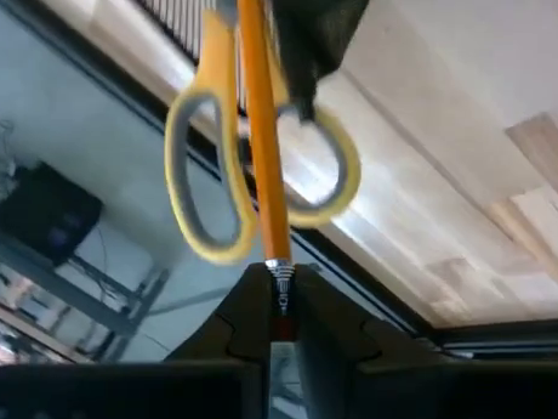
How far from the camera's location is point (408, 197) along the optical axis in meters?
0.317

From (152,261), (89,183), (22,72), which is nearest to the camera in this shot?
(22,72)

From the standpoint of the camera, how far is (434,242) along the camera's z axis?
34.6cm

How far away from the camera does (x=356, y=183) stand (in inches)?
5.59

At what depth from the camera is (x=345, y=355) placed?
0.061 metres

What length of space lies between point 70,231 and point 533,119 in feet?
8.230

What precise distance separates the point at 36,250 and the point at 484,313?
2.375 metres

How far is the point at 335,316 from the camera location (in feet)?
0.244

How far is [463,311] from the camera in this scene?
0.411m

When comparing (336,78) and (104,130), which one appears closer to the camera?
(336,78)

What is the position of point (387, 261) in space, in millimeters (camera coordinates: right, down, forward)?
(105, 51, 392)

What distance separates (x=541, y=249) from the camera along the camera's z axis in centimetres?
31.2

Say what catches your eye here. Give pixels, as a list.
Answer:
- orange pencil [260, 148]
- yellow-handled scissors [216, 173]

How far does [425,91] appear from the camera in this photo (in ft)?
0.809

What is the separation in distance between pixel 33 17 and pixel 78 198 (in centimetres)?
237.0

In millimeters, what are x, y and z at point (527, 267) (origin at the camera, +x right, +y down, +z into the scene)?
(199, 47, 332)

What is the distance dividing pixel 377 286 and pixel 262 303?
0.365 m

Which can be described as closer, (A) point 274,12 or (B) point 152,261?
(A) point 274,12
